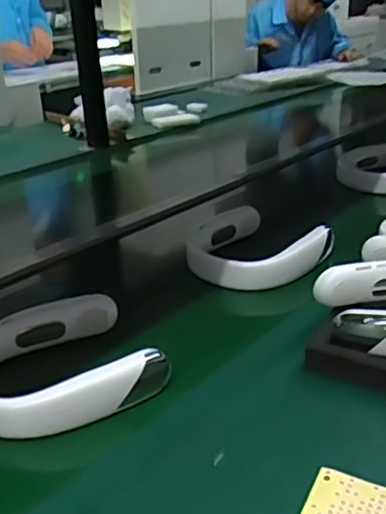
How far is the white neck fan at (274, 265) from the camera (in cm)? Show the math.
Opposite edges: (191, 235), (316, 267)
Physical size: about 19.1 cm
Apparent size = sqrt((316 - 191)^2 + (267 - 235)^2) = 129 px
Focal length: about 600 px
Depth = focal length * physical size / apparent size = 600 * 19.1 / 129 = 88.8 cm
